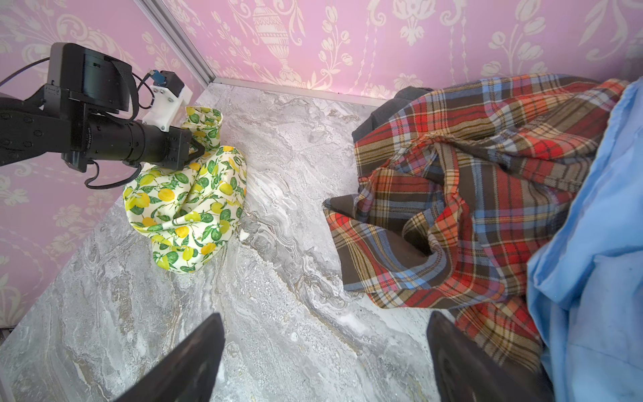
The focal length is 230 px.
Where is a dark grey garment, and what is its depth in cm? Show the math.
Pixel: (380, 113)
Edge pixels: (352, 134), (420, 87)
Span in pixels = √((420 - 352)² + (134 - 87)²) = 83 px
Actual span ≈ 11.0 cm
Distance from the camera = focal length · actual span / span in pixels = 230 · 11.0 / 83 = 30.5 cm
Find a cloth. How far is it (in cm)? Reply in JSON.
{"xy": [193, 211], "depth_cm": 35.5}
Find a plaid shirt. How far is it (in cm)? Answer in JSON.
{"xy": [474, 166], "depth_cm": 20.9}
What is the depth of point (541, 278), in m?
0.177
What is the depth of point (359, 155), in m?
0.274
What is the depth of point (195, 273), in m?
0.391
